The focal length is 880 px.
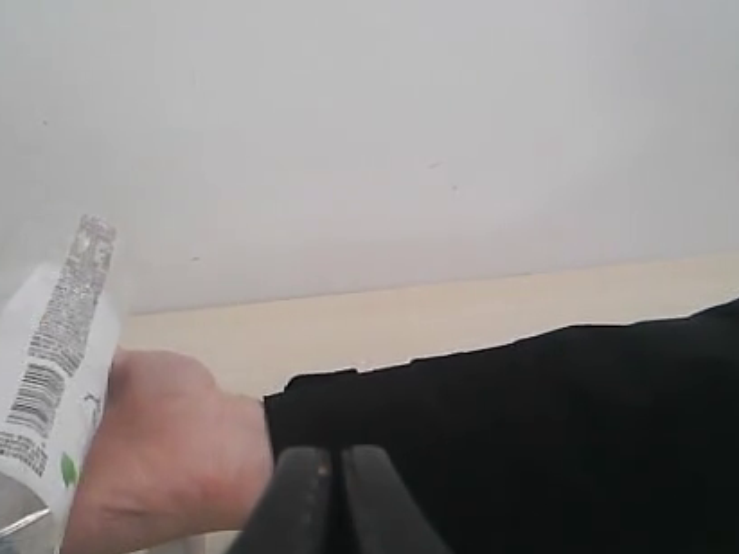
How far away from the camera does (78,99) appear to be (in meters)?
0.632

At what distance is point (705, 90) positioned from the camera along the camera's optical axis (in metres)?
0.650

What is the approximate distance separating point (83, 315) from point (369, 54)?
1.182ft

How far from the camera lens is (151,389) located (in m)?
0.338

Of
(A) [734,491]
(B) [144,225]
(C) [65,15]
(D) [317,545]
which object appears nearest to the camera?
(D) [317,545]

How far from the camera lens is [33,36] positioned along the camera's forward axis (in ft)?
2.002

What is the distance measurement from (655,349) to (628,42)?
0.357 m

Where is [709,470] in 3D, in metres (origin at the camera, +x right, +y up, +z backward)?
(0.119, -0.068, -0.322)

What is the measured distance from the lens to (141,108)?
63.7 centimetres

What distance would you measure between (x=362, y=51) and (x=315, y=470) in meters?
0.549

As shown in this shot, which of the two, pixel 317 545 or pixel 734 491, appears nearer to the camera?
pixel 317 545

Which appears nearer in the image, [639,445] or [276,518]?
[276,518]

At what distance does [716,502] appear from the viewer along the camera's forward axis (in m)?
0.322

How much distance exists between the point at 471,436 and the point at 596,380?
0.051 metres

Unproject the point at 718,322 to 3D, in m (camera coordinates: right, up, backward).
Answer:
(0.133, -0.017, -0.347)

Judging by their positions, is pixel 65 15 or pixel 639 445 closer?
pixel 639 445

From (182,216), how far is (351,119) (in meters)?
0.151

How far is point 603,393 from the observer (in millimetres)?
332

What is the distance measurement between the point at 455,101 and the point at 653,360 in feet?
1.146

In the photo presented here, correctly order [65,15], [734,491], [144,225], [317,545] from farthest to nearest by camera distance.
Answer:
1. [144,225]
2. [65,15]
3. [734,491]
4. [317,545]

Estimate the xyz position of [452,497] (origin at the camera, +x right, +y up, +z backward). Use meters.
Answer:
(0.030, -0.080, -0.324)

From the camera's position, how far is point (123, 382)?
1.120ft

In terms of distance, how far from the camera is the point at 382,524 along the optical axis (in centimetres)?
9.4
